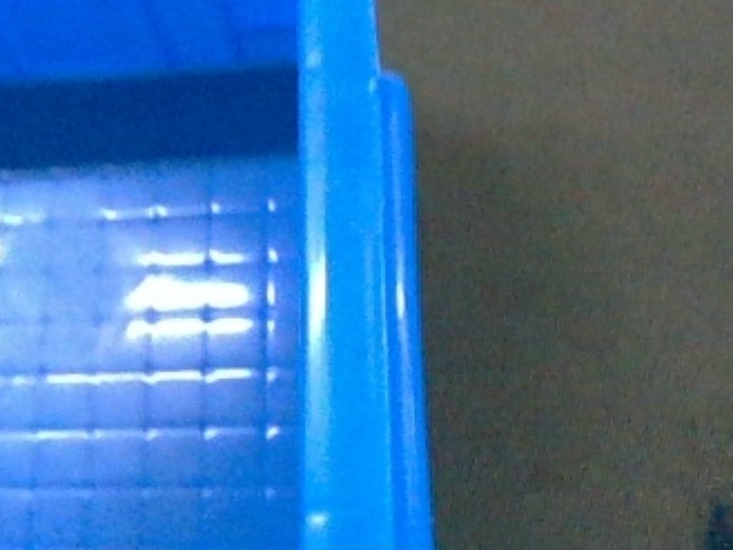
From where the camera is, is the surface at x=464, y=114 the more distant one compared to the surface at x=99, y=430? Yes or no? yes
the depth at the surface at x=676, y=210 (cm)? 34.3
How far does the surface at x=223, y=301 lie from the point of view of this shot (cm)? 31.6
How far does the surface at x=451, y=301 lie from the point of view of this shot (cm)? 33.1
